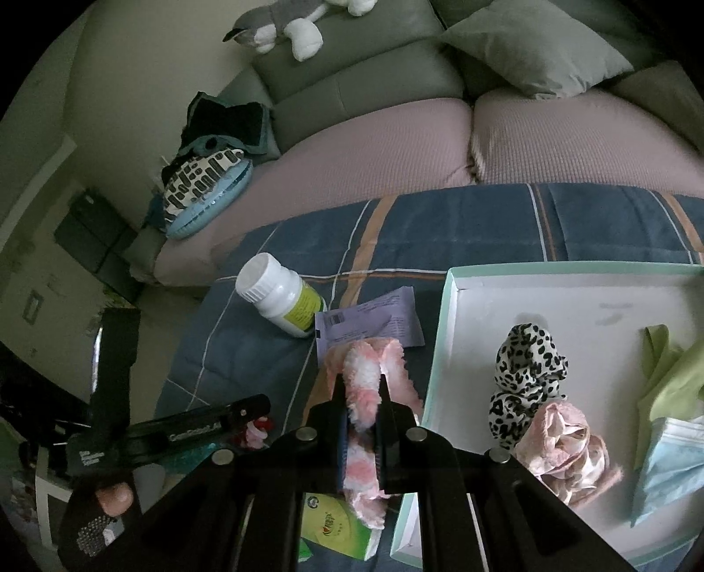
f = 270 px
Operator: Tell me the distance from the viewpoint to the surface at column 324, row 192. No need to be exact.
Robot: 496 millimeters
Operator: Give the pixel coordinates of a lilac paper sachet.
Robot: column 368, row 318
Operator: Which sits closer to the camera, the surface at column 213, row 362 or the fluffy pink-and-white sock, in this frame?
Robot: the fluffy pink-and-white sock
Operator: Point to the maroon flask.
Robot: not in this picture
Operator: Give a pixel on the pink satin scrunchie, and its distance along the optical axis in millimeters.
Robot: column 567, row 453, 92 millimeters
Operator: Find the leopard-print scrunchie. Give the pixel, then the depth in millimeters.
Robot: column 523, row 379, 134 millimeters
